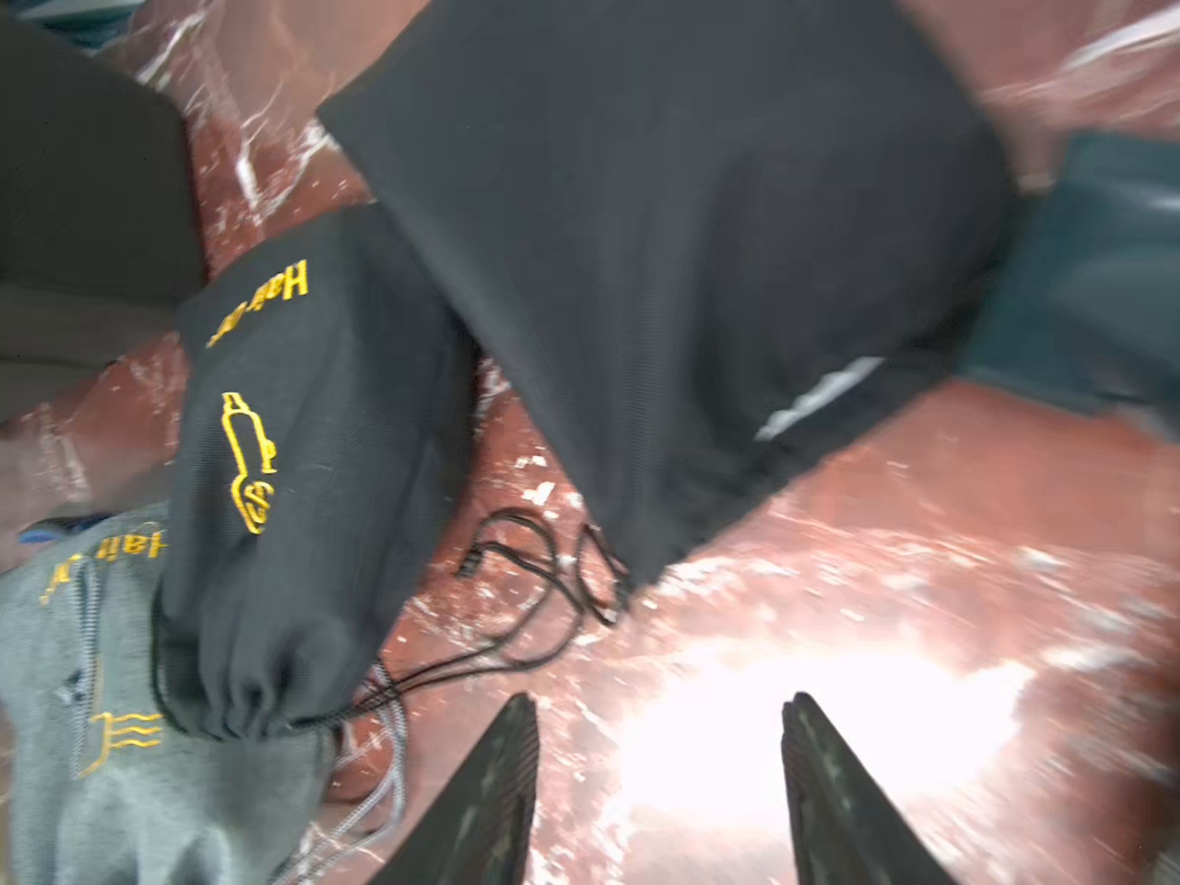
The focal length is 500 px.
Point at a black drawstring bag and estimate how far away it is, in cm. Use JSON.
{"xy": [327, 431], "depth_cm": 18.8}
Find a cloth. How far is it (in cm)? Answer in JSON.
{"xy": [140, 803], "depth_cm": 21.7}
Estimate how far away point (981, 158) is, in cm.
16.0
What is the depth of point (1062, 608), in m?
0.170
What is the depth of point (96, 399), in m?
0.368
